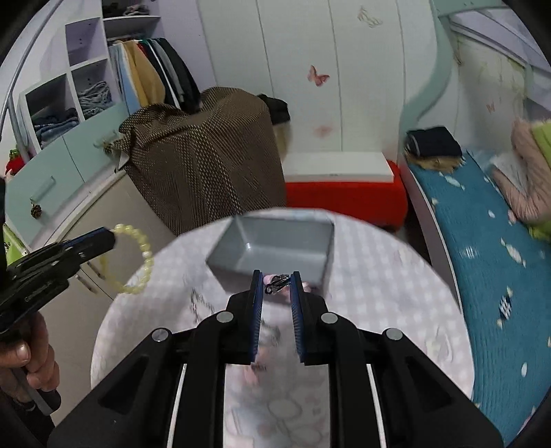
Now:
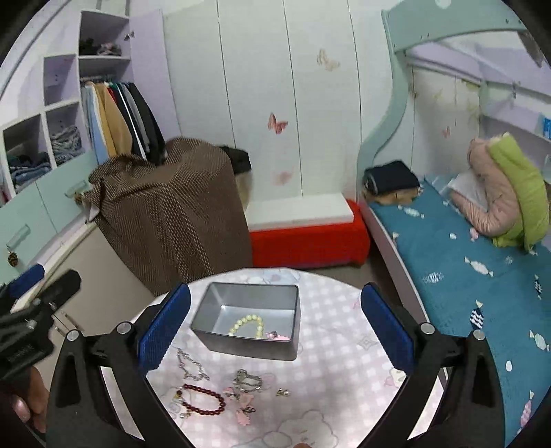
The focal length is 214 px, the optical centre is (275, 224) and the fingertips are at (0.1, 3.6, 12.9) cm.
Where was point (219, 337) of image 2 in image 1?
[240, 277]
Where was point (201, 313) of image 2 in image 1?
[222, 247]
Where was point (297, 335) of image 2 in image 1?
[327, 283]
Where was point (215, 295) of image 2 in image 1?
[239, 229]
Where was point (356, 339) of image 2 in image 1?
[394, 297]
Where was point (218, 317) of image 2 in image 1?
[241, 257]
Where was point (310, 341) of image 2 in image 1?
[341, 291]
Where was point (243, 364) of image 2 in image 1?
[262, 312]
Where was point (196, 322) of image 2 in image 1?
[215, 255]
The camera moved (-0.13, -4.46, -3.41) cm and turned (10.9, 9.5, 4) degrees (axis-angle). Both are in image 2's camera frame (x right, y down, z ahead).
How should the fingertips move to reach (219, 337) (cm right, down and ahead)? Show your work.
In image 1: (240, 277)
Lens distortion: too large to triangulate
Depth ≈ 24.2 cm
Right of the camera ≈ -7.2 cm
Down from the camera ≈ 14.6 cm
From the fingertips = (right, down, depth) - fingertips = (-7.2, 14.6, 24.2) - (0.1, 3.6, 12.9) = (-7.3, 11.0, 11.3) cm
Between the fingers? no
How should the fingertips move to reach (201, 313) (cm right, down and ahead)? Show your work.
In image 1: (222, 247)
Lens distortion: too large to triangulate
Depth ≈ 28.5 cm
Right of the camera ≈ -10.9 cm
Down from the camera ≈ 13.2 cm
From the fingertips = (right, down, depth) - fingertips = (-10.9, 13.2, 28.5) - (0.1, 3.6, 12.9) = (-11.0, 9.6, 15.6) cm
Between the fingers? no
